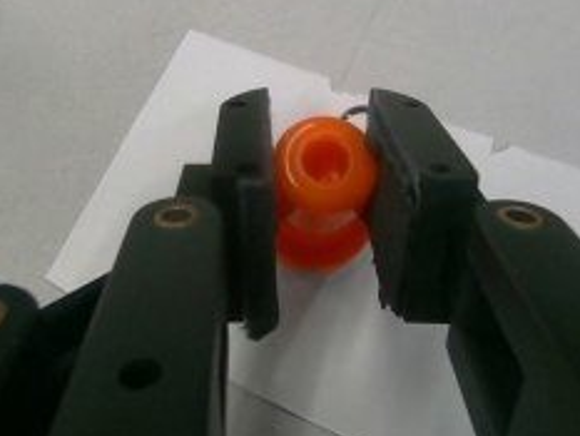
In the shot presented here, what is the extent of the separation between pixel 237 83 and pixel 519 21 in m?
0.075

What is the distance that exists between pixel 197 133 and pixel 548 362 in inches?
3.57

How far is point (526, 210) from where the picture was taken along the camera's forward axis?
79mm

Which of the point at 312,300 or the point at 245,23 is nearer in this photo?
the point at 312,300

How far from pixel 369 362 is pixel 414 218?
4.2 cm

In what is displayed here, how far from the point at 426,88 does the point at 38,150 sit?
93mm

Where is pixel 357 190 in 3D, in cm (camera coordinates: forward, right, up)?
(9.8, 1.2, 0.5)

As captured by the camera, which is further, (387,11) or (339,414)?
(387,11)

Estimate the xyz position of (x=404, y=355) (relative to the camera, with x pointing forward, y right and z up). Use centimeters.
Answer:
(11.2, 2.3, -2.8)

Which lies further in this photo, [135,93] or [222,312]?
[135,93]

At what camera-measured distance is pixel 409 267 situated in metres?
0.085

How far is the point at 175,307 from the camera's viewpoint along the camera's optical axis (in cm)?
6.1

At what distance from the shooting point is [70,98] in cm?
12.7

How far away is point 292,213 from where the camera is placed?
10.1cm

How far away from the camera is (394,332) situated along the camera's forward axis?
11.3 centimetres

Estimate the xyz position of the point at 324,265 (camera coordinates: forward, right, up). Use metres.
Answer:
(0.110, 0.007, -0.009)

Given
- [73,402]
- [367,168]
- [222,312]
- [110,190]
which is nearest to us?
[73,402]

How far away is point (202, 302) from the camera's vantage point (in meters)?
0.062

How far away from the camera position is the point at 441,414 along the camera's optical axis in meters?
0.109

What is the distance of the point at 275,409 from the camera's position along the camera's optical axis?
0.355 ft

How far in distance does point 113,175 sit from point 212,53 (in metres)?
0.039

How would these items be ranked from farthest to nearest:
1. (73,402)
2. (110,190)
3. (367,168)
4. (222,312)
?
1. (110,190)
2. (367,168)
3. (222,312)
4. (73,402)

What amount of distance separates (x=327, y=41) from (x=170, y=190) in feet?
0.179
